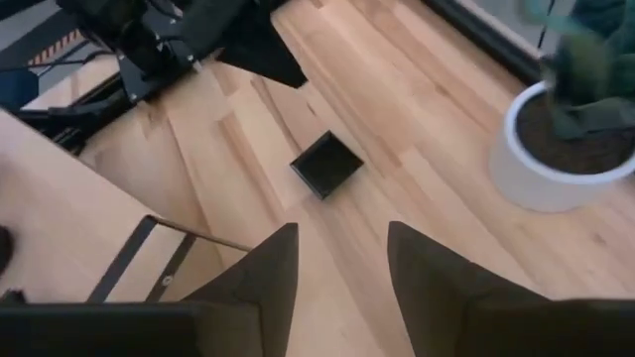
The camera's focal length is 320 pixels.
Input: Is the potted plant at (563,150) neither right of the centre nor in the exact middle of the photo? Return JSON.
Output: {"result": "no"}
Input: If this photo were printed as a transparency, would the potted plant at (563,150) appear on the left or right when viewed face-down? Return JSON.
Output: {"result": "left"}
